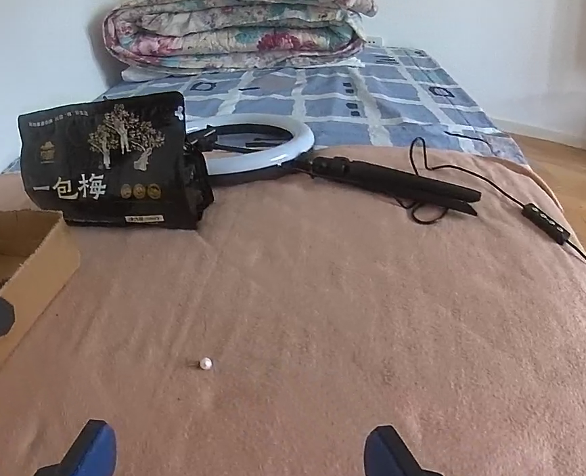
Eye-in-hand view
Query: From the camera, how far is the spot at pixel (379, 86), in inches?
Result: 37.3in
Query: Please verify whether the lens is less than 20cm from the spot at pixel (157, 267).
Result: no
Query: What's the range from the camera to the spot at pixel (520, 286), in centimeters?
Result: 36.4cm
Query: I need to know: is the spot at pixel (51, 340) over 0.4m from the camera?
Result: no
